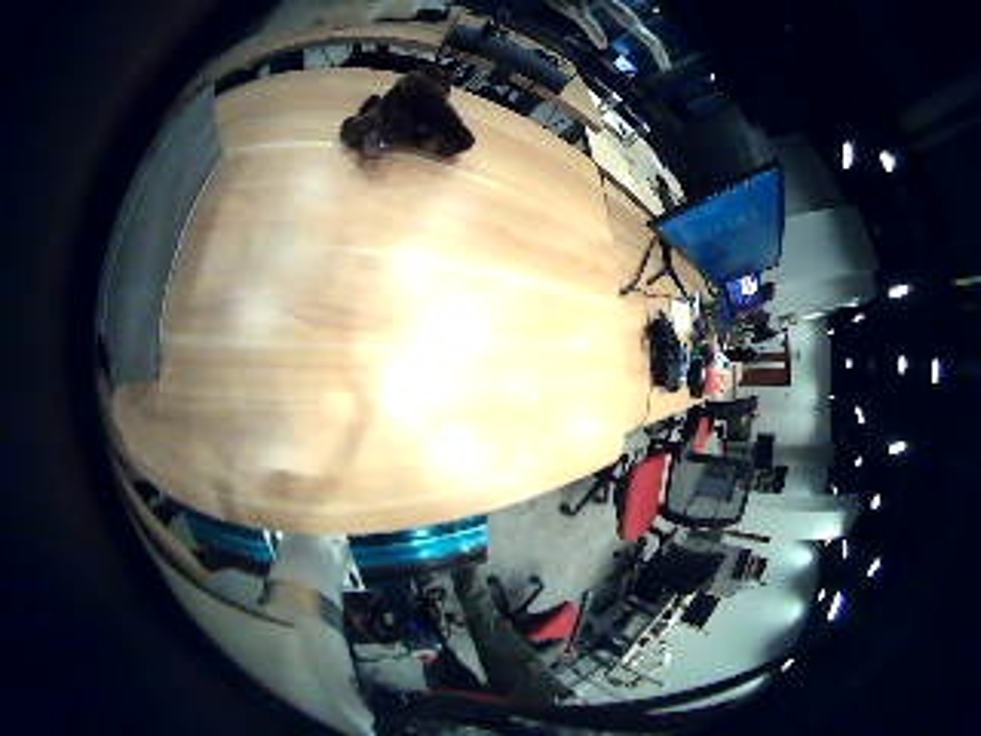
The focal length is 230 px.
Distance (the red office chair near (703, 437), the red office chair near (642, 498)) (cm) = 109.1
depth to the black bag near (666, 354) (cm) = 56.6
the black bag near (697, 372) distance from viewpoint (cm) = 75.0
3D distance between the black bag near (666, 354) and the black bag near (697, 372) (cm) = 36.8
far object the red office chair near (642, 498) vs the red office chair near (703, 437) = red office chair near (703, 437)
